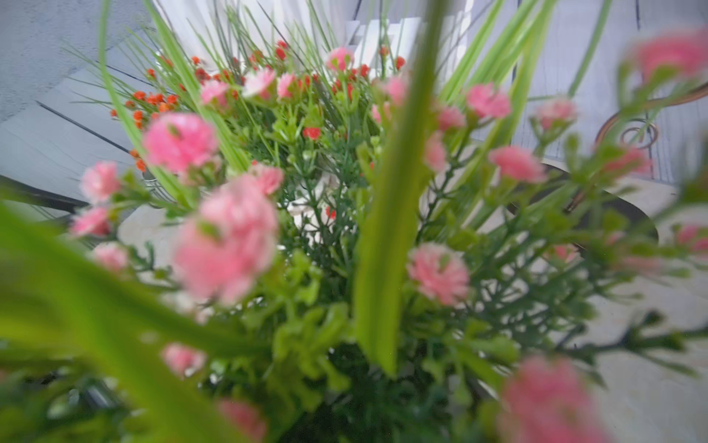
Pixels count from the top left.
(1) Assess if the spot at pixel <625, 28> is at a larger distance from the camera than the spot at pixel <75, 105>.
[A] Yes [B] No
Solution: B
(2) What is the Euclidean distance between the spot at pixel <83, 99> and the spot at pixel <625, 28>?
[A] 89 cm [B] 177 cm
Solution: A
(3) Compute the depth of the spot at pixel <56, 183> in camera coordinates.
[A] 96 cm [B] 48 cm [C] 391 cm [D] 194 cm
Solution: B
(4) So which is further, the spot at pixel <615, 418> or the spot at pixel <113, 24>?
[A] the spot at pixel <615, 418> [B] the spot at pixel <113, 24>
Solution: B
